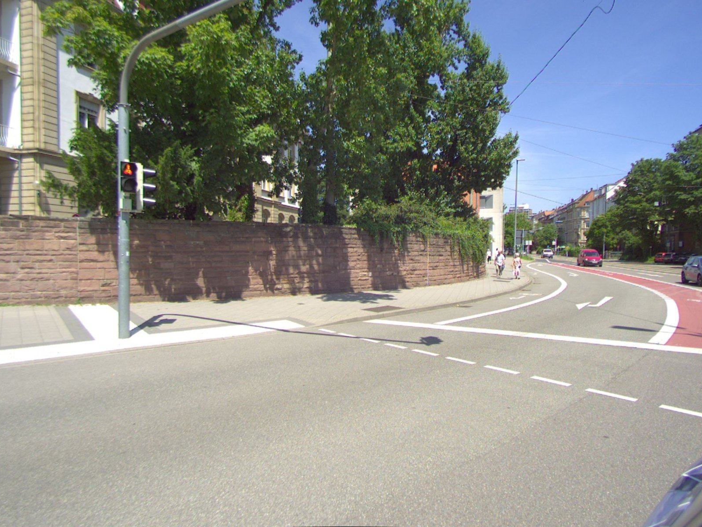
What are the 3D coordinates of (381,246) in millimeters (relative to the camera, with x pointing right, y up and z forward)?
(1177, 654, 16975)

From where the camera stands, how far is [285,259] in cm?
1446

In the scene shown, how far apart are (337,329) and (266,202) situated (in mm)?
37280

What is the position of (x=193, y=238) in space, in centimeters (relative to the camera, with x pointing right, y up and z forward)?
(-473, 73, 1298)

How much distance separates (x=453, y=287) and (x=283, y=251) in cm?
779

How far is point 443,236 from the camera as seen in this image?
66.6ft

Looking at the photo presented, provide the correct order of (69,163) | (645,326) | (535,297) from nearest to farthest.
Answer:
1. (645,326)
2. (69,163)
3. (535,297)

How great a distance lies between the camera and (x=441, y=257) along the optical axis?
66.0 feet

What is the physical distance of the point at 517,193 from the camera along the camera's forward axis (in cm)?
3411

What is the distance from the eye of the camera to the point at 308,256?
1496cm

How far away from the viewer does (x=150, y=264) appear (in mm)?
12541

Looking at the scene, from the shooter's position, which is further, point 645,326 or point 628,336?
point 645,326

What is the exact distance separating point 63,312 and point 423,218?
13.9 m

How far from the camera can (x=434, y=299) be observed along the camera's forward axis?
1427cm

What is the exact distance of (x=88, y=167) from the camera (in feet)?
40.5

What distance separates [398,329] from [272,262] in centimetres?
638

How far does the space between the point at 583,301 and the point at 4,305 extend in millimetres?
17006

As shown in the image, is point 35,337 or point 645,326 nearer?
point 35,337

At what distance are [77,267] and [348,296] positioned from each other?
7.90 m

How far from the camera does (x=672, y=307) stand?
12.6 meters

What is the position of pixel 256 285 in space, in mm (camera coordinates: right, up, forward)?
(-3038, -681, 14000)

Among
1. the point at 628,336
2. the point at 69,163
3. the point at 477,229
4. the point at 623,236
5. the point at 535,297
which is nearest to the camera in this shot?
the point at 628,336

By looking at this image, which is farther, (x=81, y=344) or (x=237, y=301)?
(x=237, y=301)
